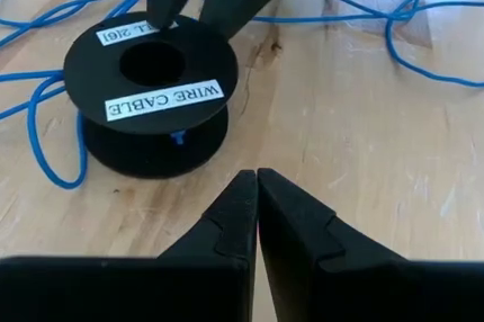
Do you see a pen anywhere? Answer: no
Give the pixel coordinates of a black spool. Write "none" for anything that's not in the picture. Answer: (151, 96)
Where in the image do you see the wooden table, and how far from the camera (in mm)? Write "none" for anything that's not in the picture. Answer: (435, 176), 165 mm
